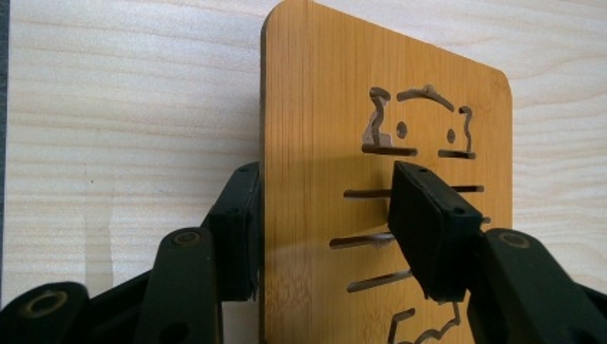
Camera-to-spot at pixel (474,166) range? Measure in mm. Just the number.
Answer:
131
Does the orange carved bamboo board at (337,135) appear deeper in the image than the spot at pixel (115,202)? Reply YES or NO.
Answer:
NO
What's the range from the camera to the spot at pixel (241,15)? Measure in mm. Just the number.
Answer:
131
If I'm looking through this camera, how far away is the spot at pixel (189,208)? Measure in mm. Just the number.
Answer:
126
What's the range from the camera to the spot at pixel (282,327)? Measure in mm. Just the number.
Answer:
80
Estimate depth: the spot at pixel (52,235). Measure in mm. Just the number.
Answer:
115
